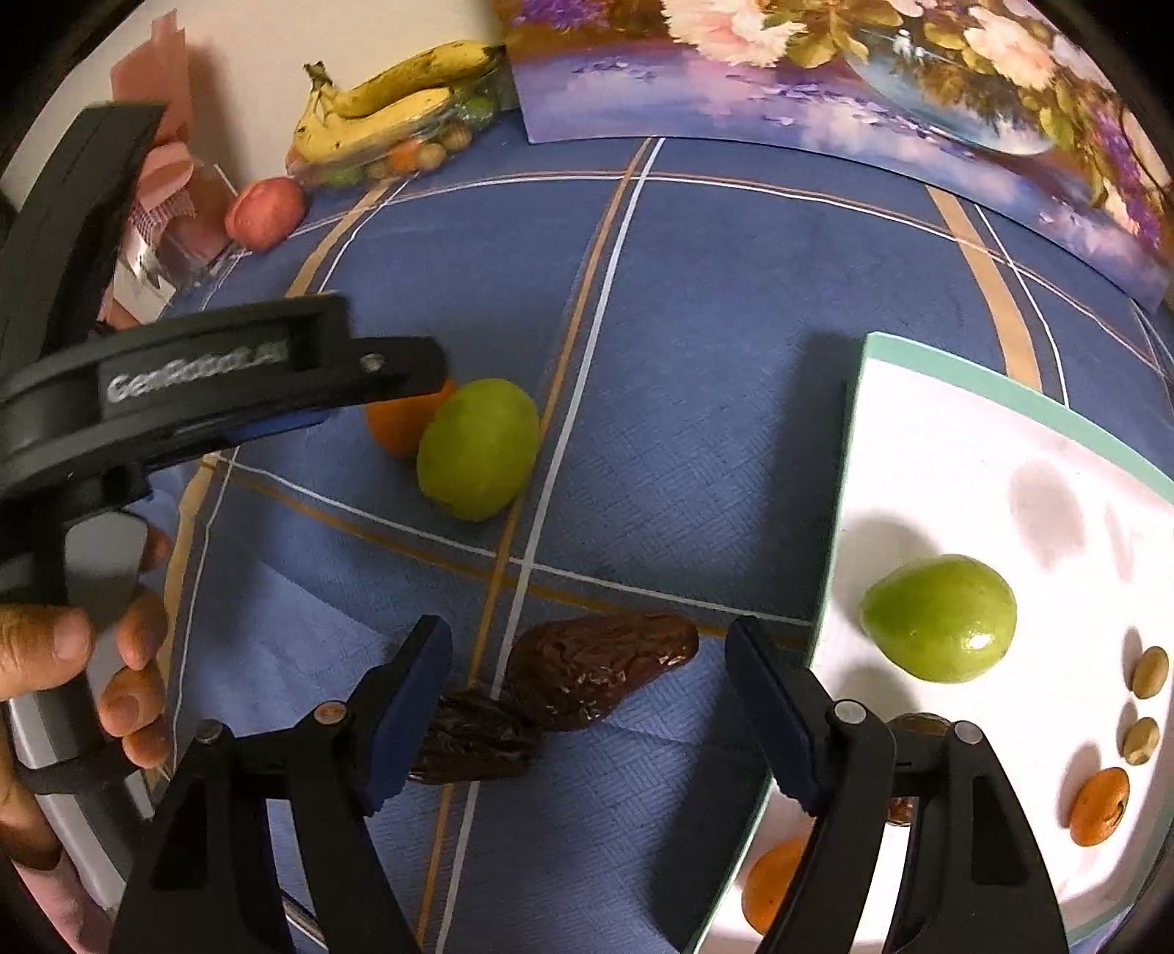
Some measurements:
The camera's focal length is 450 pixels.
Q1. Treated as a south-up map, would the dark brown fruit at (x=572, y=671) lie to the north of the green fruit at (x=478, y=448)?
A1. yes

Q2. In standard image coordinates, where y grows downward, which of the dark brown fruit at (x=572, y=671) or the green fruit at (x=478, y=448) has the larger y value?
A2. the dark brown fruit

